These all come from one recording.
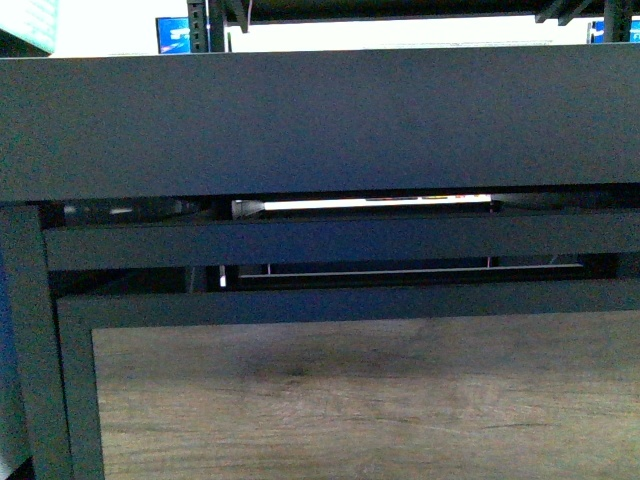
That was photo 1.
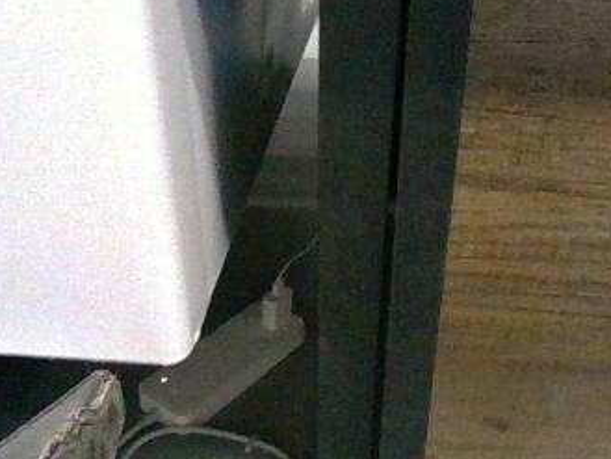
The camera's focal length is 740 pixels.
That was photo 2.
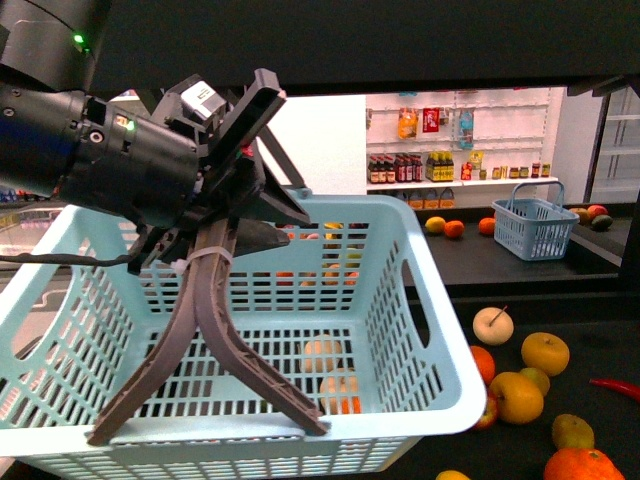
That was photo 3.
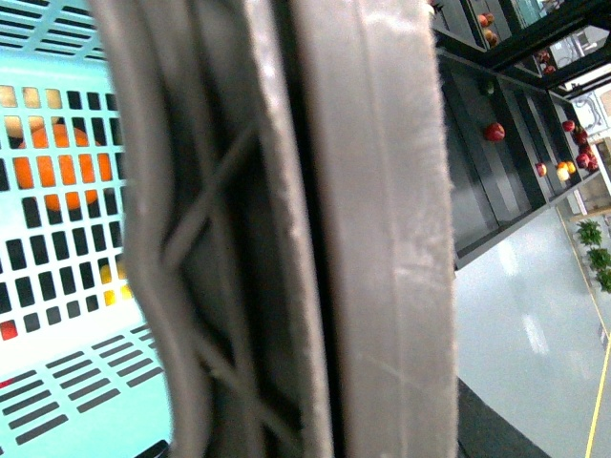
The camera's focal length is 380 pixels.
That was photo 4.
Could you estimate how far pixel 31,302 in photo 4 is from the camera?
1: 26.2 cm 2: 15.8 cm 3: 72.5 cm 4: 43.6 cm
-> 1
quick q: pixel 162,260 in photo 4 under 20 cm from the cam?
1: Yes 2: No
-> 1
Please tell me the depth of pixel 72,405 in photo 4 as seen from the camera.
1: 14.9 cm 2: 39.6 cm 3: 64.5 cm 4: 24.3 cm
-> 4
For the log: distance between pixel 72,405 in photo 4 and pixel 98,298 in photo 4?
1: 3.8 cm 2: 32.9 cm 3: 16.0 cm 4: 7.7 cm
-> 4
